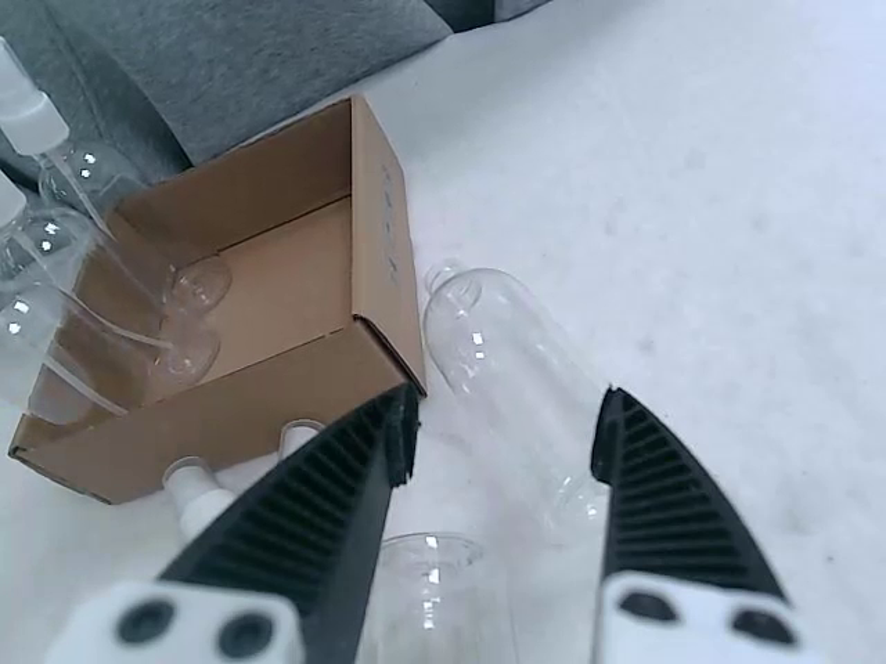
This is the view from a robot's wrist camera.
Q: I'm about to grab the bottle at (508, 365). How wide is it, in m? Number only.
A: 0.047
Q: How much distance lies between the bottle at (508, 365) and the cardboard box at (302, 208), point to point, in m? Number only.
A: 0.175
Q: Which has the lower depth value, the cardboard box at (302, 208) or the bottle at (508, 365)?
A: bottle
